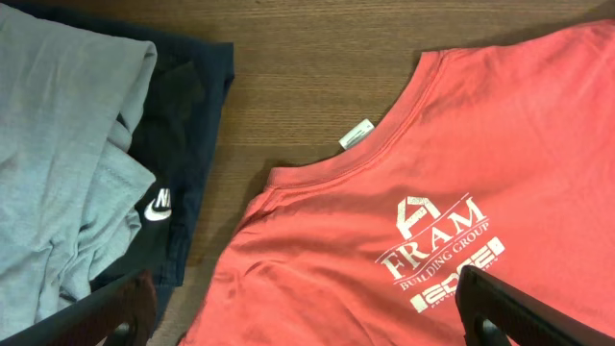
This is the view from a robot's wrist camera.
If you stood in front of the camera looking at it, would the logo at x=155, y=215 be on your left? no
Is it untrue that the logo is not left of the small white tag at x=357, y=134? yes
Suppose the small white tag at x=357, y=134 were carried across to the other side of the gripper. Would the gripper then be to the left of it, as the camera sees it? no
